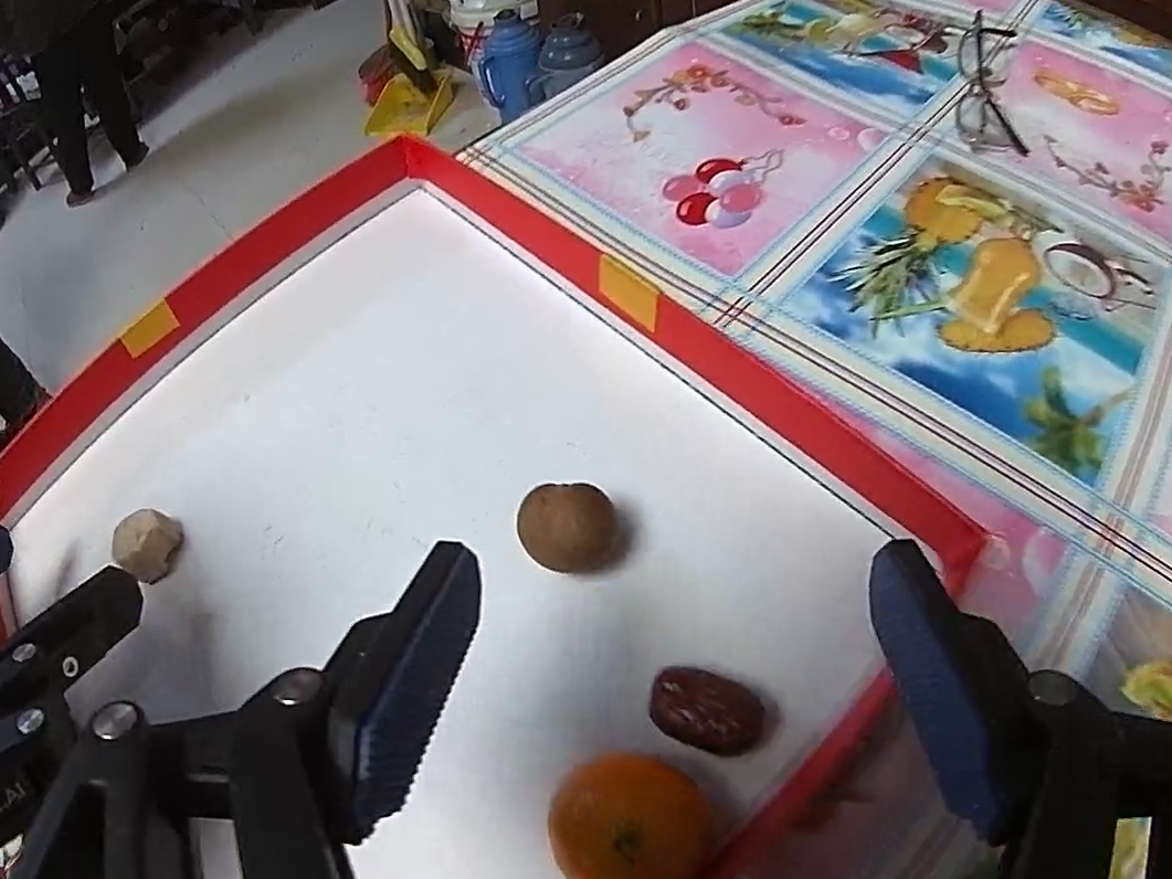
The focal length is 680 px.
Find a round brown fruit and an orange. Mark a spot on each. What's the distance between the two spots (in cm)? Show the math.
Round brown fruit: pixel (567, 523), depth ≈ 15.5 cm
Orange: pixel (632, 827), depth ≈ 10.7 cm
Gap across the image ≈ 5.3 cm
Depth gap = 15.5 - 10.7 = 4.8 cm
Straight-line distance = sqrt(gap across the image^2 + depth gap^2) = sqrt(5.3^2 + 4.8^2) = 7.2 cm
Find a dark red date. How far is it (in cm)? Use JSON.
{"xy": [707, 709], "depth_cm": 13.3}
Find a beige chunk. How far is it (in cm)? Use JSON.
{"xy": [146, 542], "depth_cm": 15.5}
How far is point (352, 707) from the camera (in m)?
0.068
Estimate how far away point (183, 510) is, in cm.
17.7
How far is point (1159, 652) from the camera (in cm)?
14.0
